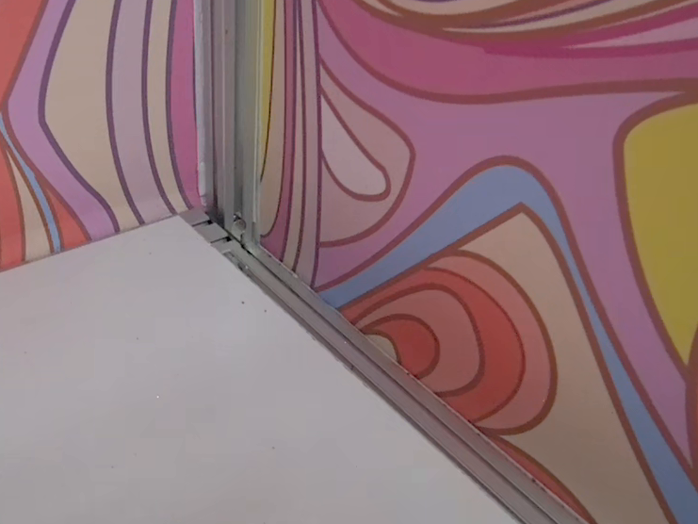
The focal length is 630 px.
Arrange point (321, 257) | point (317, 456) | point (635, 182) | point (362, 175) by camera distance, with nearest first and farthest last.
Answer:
point (635, 182), point (317, 456), point (362, 175), point (321, 257)

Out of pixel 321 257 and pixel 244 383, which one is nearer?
pixel 244 383

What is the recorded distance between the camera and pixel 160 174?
506 millimetres

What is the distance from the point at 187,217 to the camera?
52.4 centimetres

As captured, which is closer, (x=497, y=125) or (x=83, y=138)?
(x=497, y=125)

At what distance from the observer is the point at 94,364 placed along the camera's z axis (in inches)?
13.63

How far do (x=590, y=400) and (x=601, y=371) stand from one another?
0.052 ft

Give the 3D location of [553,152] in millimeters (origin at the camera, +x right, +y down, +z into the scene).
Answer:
(84, -42, 307)

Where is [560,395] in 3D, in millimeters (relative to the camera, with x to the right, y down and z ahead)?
(99, 63, 334)

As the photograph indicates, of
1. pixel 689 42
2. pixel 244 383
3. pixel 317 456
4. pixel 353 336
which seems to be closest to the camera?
pixel 689 42

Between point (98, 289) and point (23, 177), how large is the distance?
0.103m

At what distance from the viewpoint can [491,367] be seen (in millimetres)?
367

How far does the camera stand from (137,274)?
0.424 metres

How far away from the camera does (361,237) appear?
42.6 cm

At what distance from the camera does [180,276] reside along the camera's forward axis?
1.398 ft

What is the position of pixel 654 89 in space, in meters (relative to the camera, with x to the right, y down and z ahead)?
(0.107, -0.056, 0.269)

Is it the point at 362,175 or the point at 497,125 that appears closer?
the point at 497,125

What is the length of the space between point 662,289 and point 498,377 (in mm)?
103

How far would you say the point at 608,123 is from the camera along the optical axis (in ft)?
0.936

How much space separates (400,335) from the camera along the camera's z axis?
16.58 inches

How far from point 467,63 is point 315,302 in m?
0.195

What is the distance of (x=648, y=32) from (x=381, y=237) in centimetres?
18.0

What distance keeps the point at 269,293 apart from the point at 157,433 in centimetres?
15.7
